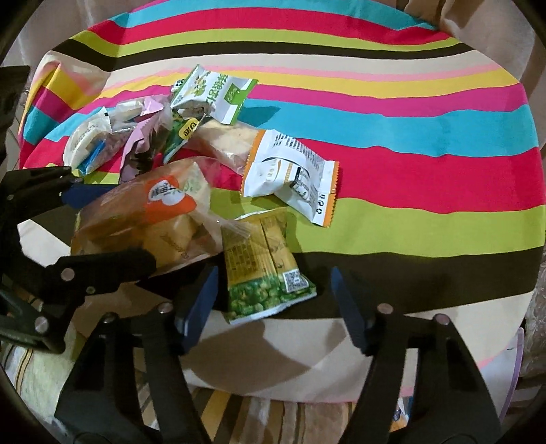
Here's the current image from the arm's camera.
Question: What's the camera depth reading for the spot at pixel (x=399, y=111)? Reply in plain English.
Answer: Somewhere near 20.7 cm.

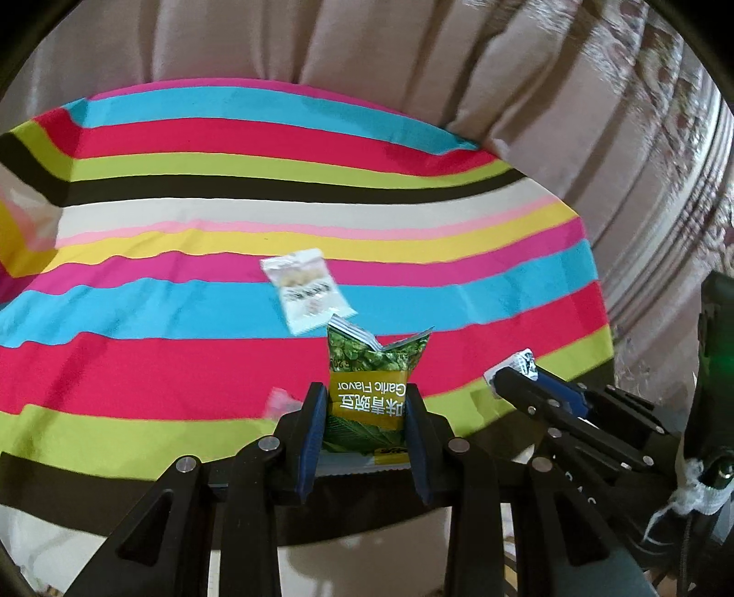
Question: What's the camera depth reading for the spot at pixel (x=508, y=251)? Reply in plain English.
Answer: Somewhere near 36.4 cm.

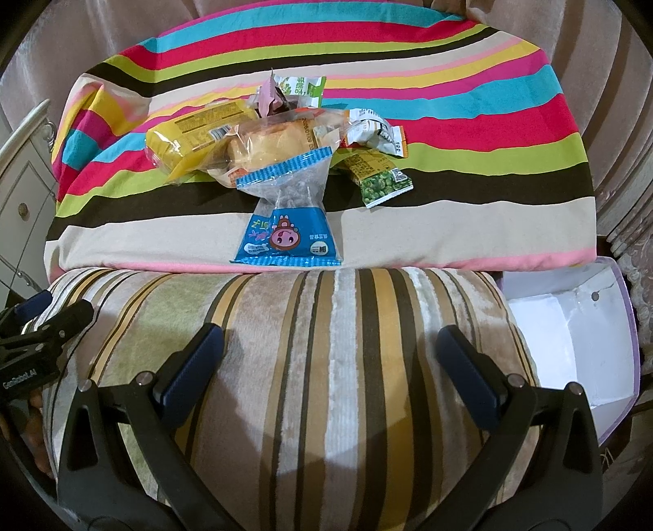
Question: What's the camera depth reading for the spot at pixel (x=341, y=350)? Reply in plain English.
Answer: Somewhere near 10.2 cm.

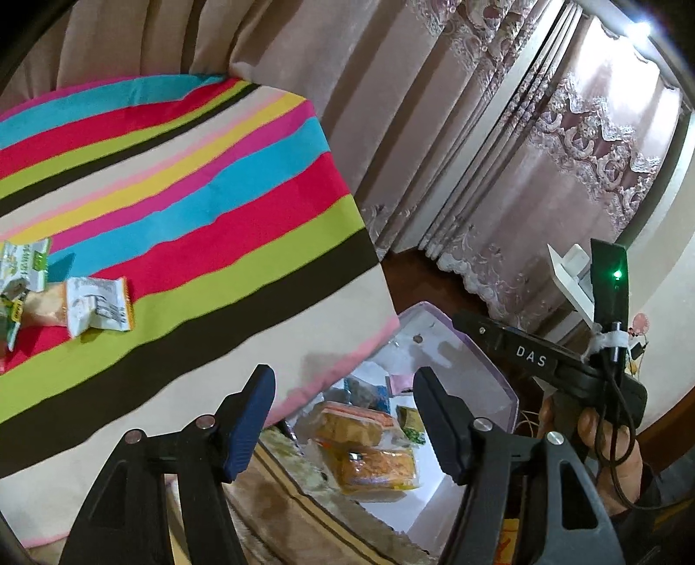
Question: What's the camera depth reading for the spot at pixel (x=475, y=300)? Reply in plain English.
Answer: Somewhere near 168.9 cm.

